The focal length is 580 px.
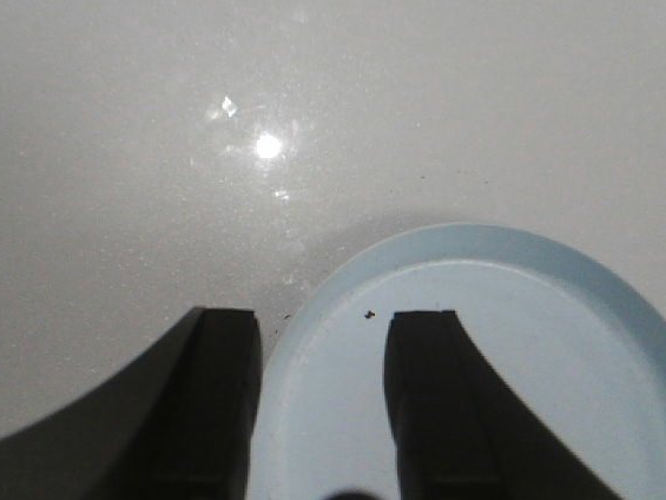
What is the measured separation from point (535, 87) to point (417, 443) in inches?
10.28

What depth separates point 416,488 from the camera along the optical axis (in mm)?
80

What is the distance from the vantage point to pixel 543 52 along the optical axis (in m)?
0.31

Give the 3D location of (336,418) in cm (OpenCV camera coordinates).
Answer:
(0.1, 6.8, 23.8)

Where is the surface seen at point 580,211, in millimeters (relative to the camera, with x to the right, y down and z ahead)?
(119, -19, 279)

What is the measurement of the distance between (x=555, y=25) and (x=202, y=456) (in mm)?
311

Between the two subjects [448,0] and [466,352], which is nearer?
[466,352]

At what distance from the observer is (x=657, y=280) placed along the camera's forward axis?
0.27 m

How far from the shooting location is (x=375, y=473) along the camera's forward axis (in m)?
0.23

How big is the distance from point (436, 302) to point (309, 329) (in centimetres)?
5.8

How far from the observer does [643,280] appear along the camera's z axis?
0.27 metres

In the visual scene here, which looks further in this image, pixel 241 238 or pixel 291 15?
pixel 291 15

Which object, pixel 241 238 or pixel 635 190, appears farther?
pixel 635 190

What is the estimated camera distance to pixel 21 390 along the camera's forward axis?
229 millimetres

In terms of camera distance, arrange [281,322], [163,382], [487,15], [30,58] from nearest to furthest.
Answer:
[163,382] < [281,322] < [30,58] < [487,15]

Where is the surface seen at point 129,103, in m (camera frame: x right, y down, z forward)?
(-0.097, -0.070, 0.271)

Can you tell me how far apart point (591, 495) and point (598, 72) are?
0.29 m

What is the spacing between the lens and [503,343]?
25.5 cm

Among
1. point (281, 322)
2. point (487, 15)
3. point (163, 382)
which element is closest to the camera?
point (163, 382)

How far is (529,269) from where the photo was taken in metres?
0.27

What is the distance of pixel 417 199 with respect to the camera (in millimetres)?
272

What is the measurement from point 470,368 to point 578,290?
191mm

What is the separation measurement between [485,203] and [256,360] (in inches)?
7.55
